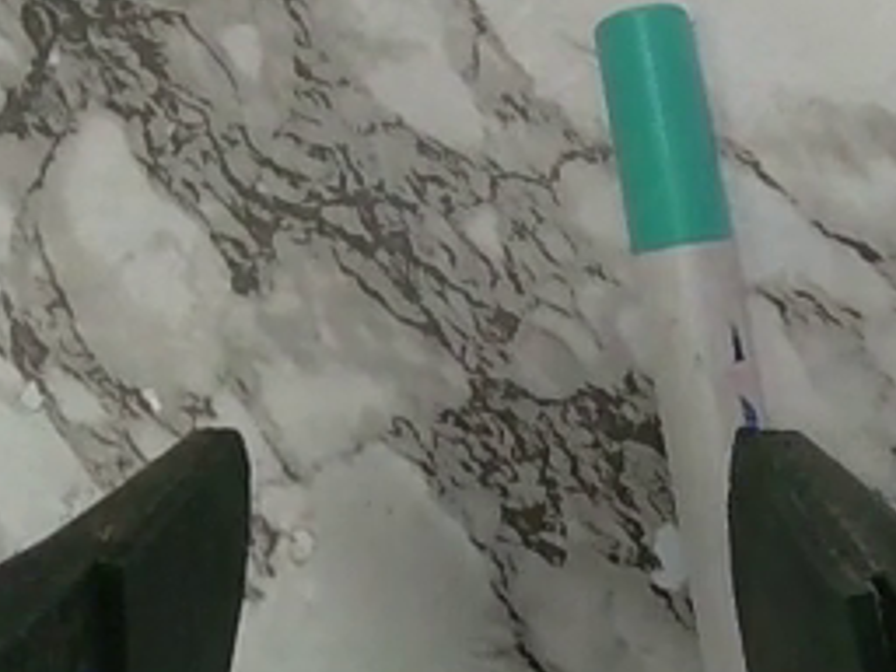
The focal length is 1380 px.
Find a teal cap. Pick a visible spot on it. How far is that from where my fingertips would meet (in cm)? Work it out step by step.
Where the fingertips would meet: at (489, 452), depth ≈ 14.9 cm
Teal cap: at (652, 64), depth ≈ 17.1 cm
Ahead = object depth − fingertip depth = 17.1 − 14.9 = 2.2 cm
Right of the fingertips ≈ 1.9 cm
Down from the fingertips ≈ -4.5 cm
Total distance = √(ahead² + right² + down²) = √(2.2² + 1.9² + (-4.5)²) = 5.4 cm
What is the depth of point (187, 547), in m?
0.120
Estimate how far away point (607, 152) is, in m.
0.182
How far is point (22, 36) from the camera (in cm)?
19.2
